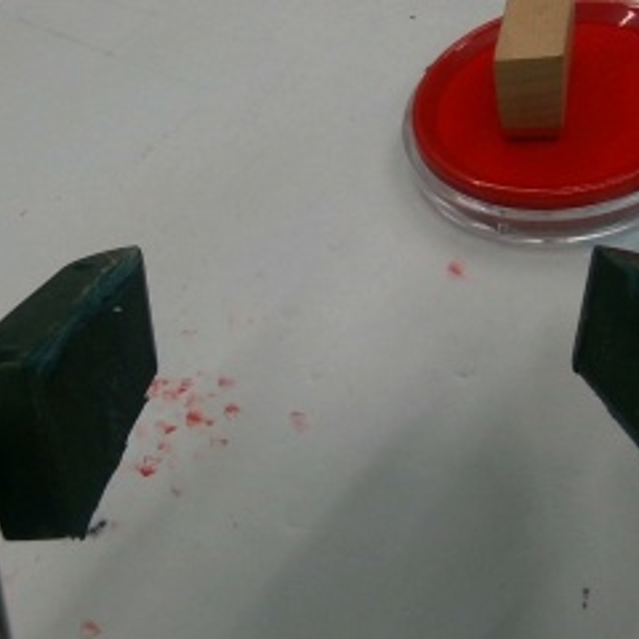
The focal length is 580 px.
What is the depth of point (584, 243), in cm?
14.0
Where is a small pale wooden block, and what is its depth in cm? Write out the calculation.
Pixel: (536, 25)
Opposite edges: (496, 69), (568, 69)
Size in pixels = 568 - 496 = 72 px
True size ≈ 1.5 cm
Depth = focal length × true size / size in pixels = 580 × 1.5 / 72 = 12.1 cm
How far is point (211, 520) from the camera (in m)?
0.131
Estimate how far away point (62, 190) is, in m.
0.219
